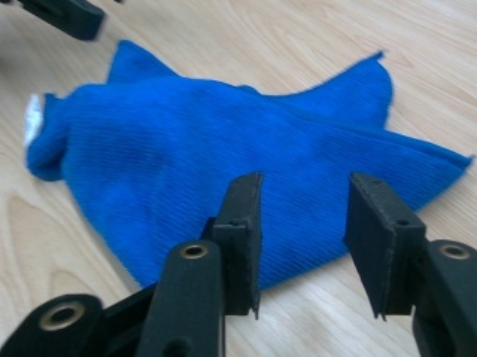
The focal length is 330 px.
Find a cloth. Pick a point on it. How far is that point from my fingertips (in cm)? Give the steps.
Where the fingertips would meet: at (303, 197), depth ≈ 11.2 cm
Cloth: at (188, 149), depth ≈ 16.0 cm
Ahead = object depth - fingertip depth = 16.0 - 11.2 = 4.8 cm
Right of the fingertips ≈ -5.3 cm
Down from the fingertips ≈ -2.1 cm
Total distance = √(ahead² + right² + down²) = √(4.8² + (-5.3)² + (-2.1)²) = 7.5 cm
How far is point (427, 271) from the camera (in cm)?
6.6
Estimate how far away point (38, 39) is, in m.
0.267
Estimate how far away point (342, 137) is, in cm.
16.9
